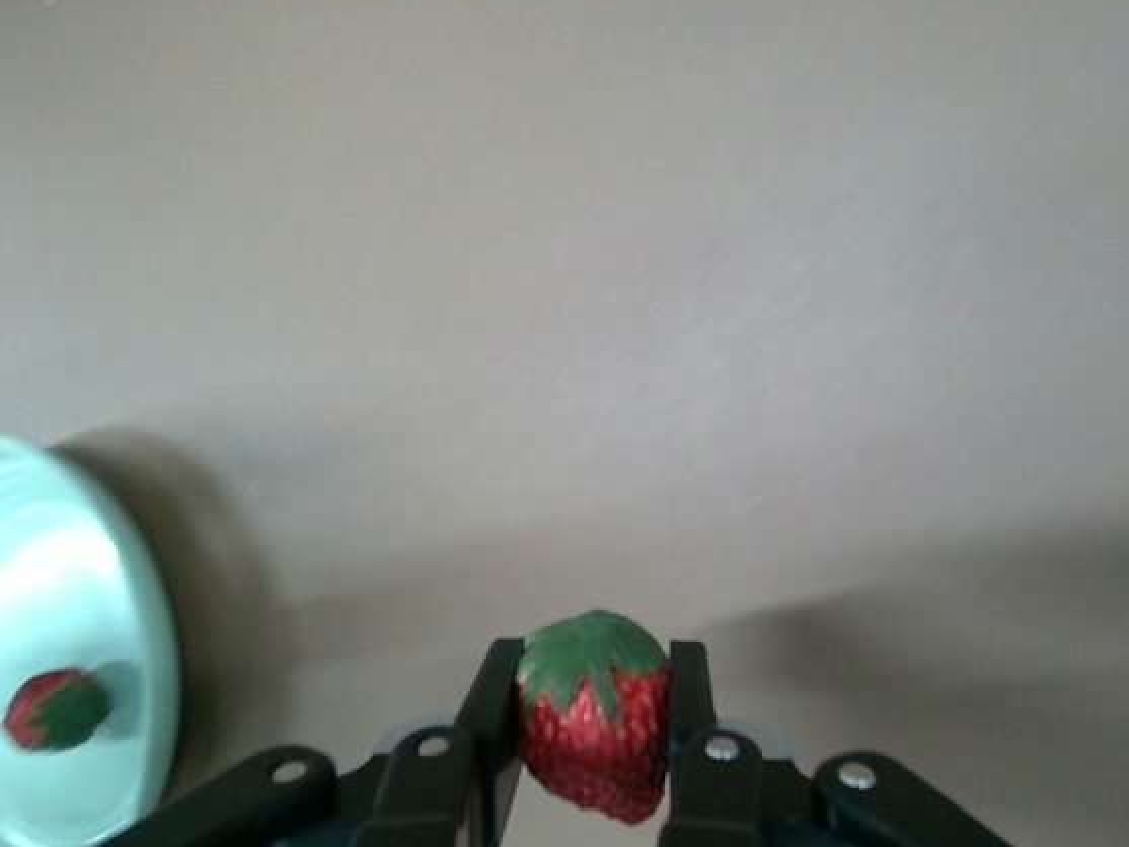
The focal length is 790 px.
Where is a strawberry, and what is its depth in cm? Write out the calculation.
Pixel: (594, 714)
Endpoints: (586, 807), (596, 610)
Span in the image = √((596 − 586)² + (807 − 610)²) = 197 px
Real span ≈ 3.3 cm
Distance from the camera = focal length × real span ÷ span in the image = 790 × 3.3 ÷ 197 = 13.2 cm
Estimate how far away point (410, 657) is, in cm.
26.6
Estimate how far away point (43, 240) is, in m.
0.341
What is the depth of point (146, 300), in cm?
31.7
